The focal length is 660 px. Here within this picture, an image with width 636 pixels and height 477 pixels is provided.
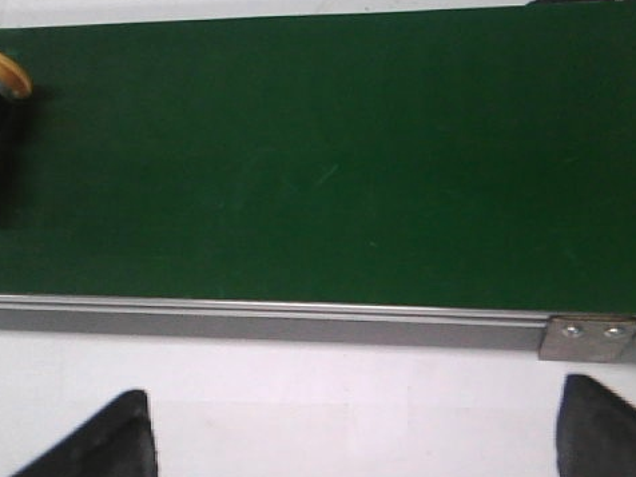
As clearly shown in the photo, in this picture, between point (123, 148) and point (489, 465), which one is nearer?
point (489, 465)

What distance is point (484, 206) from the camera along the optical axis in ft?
0.910

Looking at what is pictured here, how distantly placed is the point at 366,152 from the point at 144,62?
12.8 centimetres

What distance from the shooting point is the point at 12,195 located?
0.327m

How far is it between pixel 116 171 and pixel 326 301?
0.406 ft

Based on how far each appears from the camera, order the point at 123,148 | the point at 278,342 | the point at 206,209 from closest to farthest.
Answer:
the point at 206,209
the point at 123,148
the point at 278,342

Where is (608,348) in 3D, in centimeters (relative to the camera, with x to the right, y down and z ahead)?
(12.5, 4.7, 27.9)

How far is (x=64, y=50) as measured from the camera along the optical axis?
0.355 meters

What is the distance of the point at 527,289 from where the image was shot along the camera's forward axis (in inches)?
10.26

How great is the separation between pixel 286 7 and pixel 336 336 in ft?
0.711

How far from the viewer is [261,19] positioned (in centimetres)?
33.7

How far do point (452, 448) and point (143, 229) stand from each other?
0.583ft

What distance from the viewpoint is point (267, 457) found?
1.066 feet

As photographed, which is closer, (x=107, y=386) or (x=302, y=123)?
(x=302, y=123)

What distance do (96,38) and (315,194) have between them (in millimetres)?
153

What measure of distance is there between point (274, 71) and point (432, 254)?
0.402ft

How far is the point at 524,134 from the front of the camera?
0.286 m

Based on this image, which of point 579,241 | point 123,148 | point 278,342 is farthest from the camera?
point 278,342

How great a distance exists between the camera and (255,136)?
31.3 centimetres

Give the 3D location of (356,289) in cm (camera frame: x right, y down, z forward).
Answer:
(1.6, 2.1, 27.5)

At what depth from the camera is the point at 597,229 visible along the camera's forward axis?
264 millimetres

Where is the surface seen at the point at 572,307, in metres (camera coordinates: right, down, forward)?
(0.100, 0.027, 0.254)
